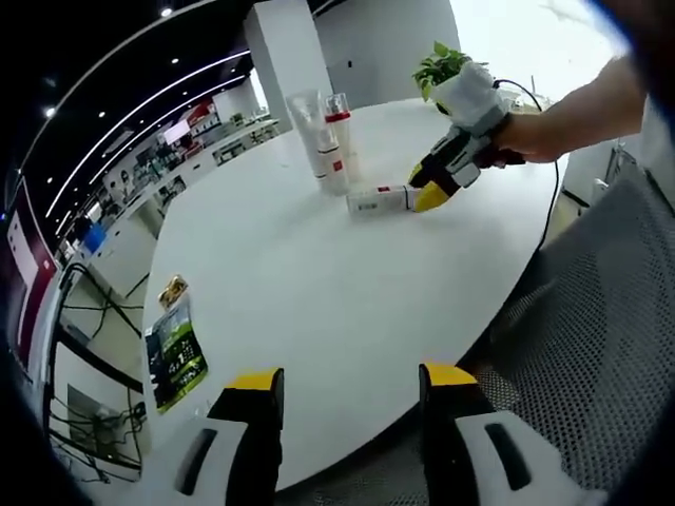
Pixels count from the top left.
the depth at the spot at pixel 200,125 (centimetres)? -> 361.0 centimetres, roughly.
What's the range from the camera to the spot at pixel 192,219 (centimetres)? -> Close to 47.5 centimetres.
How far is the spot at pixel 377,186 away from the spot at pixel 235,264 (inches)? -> My estimate is 10.0 inches.
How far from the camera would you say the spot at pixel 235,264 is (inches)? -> 11.5 inches.
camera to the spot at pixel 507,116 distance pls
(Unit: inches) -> Roughly 6.0 inches from the viewpoint.
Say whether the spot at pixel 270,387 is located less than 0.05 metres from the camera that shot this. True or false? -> False
